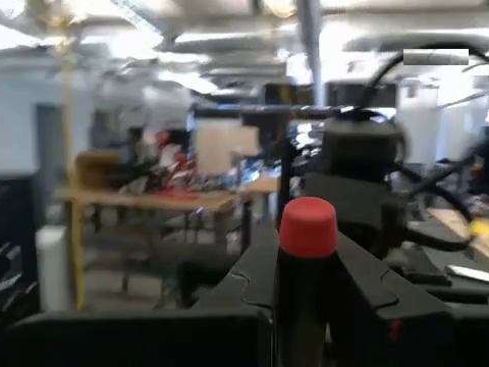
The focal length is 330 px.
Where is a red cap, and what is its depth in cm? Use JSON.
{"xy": [308, 228], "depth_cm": 8.2}
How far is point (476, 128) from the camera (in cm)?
456.0
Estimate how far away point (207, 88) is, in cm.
530.0
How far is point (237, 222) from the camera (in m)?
2.339
